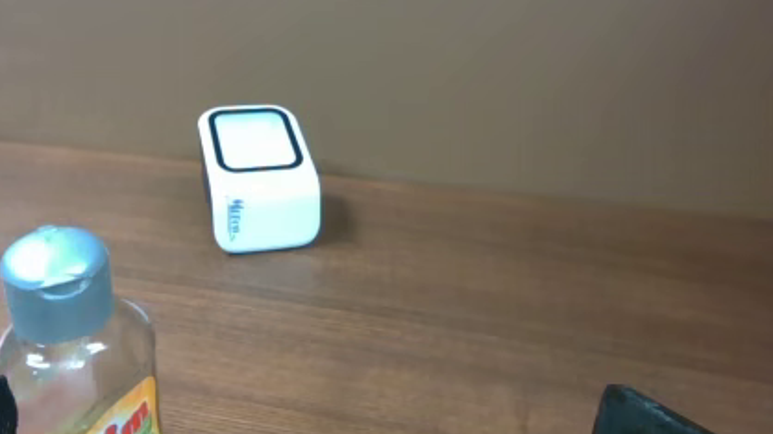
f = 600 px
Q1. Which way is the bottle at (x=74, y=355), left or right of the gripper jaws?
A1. left

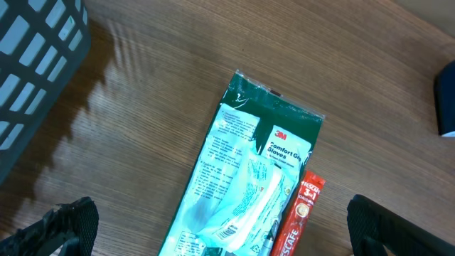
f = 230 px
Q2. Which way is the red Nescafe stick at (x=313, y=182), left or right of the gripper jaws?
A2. right

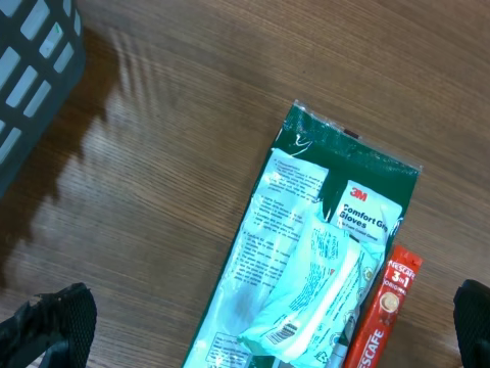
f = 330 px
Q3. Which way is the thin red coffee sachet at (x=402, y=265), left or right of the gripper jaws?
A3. right

